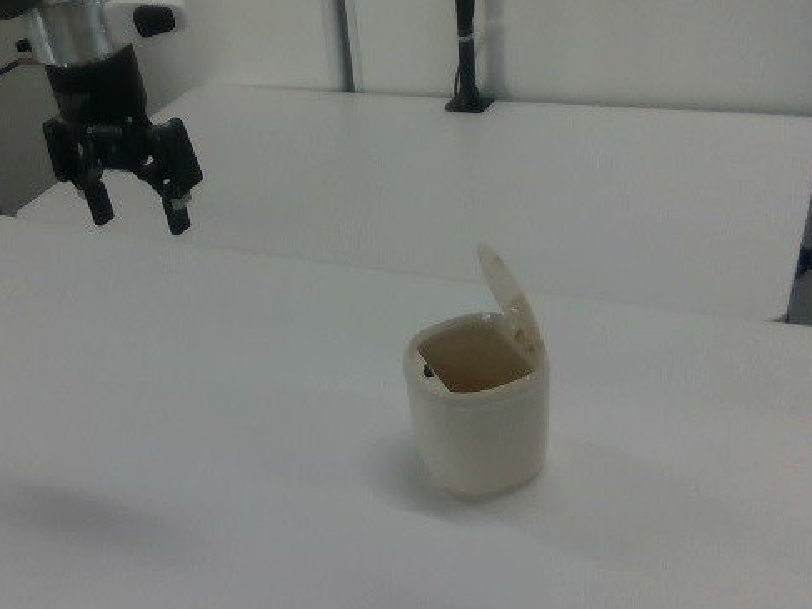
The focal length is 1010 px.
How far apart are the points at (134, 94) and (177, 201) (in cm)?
9.8
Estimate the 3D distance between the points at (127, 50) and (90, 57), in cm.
4.1
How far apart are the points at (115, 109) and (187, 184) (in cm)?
8.5
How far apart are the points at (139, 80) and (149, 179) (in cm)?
8.3
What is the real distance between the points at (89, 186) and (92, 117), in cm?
10.5
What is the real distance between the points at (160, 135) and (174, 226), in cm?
8.9
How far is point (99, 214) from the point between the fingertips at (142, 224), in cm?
4.5
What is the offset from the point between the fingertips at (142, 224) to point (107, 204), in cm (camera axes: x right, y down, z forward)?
-3.6, -2.1, 1.9
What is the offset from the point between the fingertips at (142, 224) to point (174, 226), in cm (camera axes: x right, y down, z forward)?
3.5, 0.5, -3.7
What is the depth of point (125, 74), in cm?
83.7
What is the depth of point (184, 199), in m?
0.892
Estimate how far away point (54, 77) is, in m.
0.831
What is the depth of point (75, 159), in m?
0.940
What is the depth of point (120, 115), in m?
0.844
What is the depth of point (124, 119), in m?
0.855
